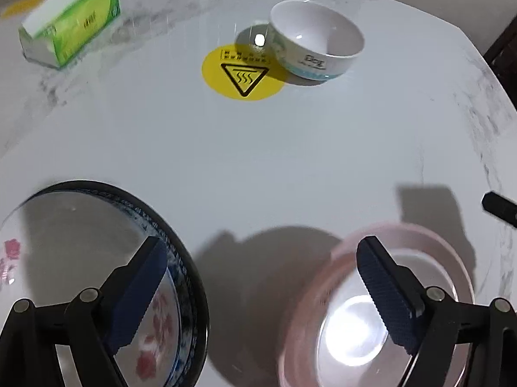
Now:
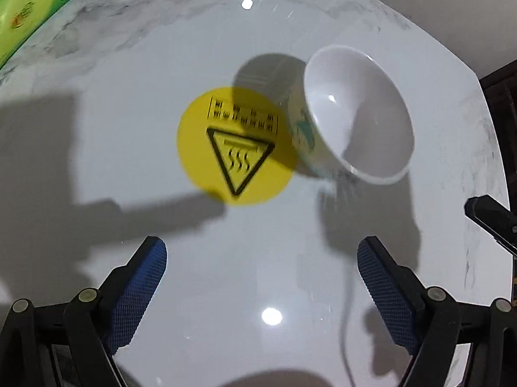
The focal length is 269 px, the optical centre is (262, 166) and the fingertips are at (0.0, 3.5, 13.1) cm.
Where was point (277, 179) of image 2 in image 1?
[273, 85]
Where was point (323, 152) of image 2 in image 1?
[293, 48]
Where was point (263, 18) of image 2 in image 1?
[251, 8]
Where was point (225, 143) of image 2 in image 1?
[234, 70]
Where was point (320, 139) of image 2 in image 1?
[289, 42]
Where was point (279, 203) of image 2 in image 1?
[278, 98]
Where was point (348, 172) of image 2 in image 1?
[313, 53]
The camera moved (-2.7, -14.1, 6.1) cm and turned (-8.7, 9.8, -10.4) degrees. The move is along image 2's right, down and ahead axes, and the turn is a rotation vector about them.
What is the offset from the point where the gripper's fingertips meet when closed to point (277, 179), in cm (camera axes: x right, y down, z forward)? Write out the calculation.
Match in image 1: (273, 85)
Lens distortion: small
Corrected for the turn = (273, 85) rotated by (8.7, -9.8, 10.4) degrees = (246, 37)
Disparity in y = 37 - 179 = -142 px
Pixels from centre = 37 - 166 = -129 px
Depth = (focal length × move down - pixels from centre × move ahead) / disparity = (269 × (-14.1) - (-129) × 6.1) / (-142) = (-3792.9 - (-786.9)) / (-142) = -3006 / (-142) = 21.2 cm
Right of the camera = (x - centre x) × depth / focal length = (277 - 262) × 21.2 / 269 = 1.2 cm
Down from the camera = (y - centre y) × depth / focal length = (179 - 166) × 21.2 / 269 = 1.0 cm
From the fingertips = (right, down, depth) - fingertips = (1.2, 1.0, 21.2) - (0.0, 3.5, 13.1) = (1.2, -2.5, 8.1) cm
Is that point where the fingertips would close? no
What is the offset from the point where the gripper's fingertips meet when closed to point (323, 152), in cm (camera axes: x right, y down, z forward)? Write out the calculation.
Match in image 1: (293, 48)
Lens distortion: too large to triangulate
Estimated depth ≈ 16.9 cm
Right of the camera = (x - centre x) × depth / focal length = (323 - 262) × 16.9 / 269 = 3.8 cm
Down from the camera = (y - centre y) × depth / focal length = (152 - 166) × 16.9 / 269 = -0.9 cm
From the fingertips = (right, down, depth) - fingertips = (3.8, -0.9, 16.9) - (0.0, 3.5, 13.1) = (3.8, -4.4, 3.8) cm
Is that point where the fingertips would close? no
